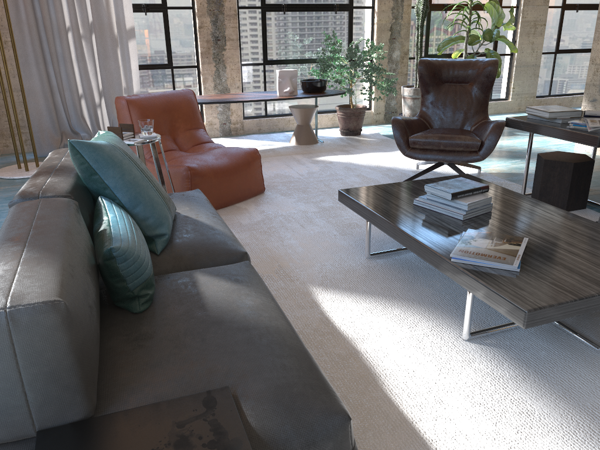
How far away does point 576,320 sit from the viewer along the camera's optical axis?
86.9 inches

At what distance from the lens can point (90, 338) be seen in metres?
1.20

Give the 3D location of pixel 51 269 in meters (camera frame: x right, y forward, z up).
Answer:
(-0.57, 1.19, -0.10)

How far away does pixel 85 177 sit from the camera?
6.36 ft

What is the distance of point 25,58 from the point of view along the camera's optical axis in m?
5.17

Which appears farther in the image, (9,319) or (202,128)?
(202,128)

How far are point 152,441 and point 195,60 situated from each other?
18.0 feet

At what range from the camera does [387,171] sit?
4564 mm

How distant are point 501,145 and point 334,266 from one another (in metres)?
3.59

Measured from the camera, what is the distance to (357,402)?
1756 millimetres

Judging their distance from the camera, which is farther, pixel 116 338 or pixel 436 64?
pixel 436 64

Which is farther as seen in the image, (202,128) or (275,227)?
(202,128)

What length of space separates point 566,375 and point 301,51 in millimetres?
5308

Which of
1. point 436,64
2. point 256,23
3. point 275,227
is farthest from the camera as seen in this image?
point 256,23

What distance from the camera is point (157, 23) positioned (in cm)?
570

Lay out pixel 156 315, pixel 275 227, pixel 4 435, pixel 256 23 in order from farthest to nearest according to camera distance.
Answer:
pixel 256 23 > pixel 275 227 > pixel 156 315 > pixel 4 435

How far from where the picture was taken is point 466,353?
2.00 m

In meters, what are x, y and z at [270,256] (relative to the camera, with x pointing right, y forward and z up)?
(-0.16, 2.89, -0.17)

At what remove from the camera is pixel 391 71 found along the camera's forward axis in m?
6.75

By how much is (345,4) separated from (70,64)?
10.7 feet

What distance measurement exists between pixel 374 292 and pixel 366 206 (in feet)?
1.58

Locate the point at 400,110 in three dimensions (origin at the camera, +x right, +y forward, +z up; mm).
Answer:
(1353, 6994, 1542)

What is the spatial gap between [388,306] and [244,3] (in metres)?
4.75
